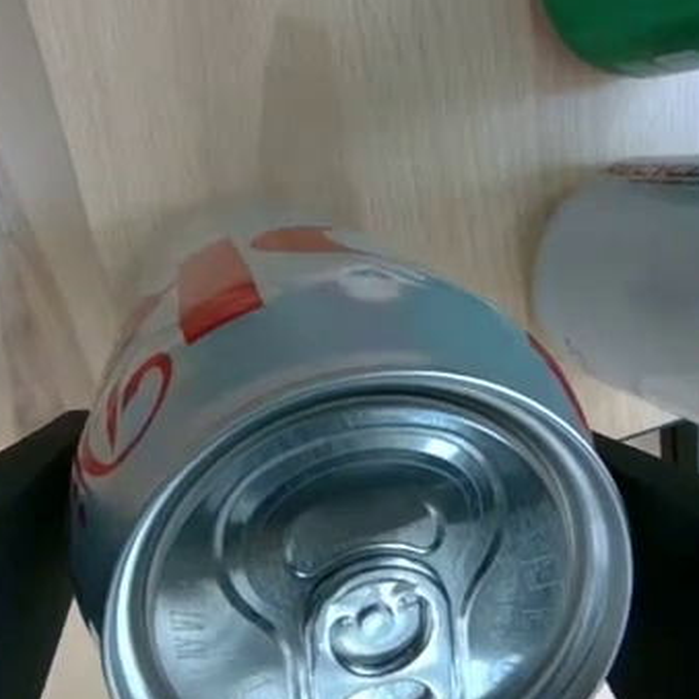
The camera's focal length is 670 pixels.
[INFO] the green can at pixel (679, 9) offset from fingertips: 7.8 cm to the right, 7.1 cm up, 6.0 cm forward.
